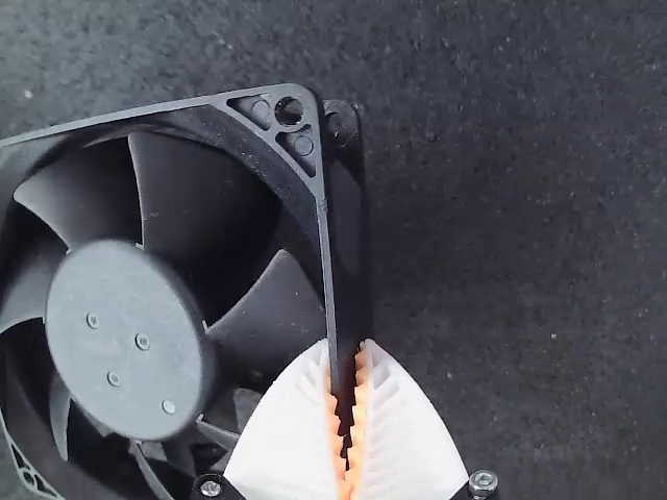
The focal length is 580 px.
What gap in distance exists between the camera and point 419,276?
158 millimetres

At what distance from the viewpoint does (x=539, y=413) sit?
0.538 ft

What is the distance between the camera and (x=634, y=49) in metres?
0.132

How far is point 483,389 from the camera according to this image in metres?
0.164

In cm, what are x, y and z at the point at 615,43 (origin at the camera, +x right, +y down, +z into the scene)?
(7.7, -6.2, 13.2)

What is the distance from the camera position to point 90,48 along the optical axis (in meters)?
0.149

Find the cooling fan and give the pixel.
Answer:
(157,311)

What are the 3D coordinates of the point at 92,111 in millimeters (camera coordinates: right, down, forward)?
(-77, -46, 156)

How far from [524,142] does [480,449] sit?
0.313 feet

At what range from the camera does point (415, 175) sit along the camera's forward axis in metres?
0.150

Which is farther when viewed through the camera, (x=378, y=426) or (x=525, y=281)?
(x=525, y=281)

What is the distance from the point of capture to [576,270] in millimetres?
152

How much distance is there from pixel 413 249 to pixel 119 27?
0.110 metres

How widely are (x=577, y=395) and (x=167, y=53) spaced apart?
160 millimetres

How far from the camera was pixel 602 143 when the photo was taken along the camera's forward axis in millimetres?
141

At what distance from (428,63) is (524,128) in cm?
3.1

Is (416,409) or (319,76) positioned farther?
(319,76)

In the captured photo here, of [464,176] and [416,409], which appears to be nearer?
[416,409]
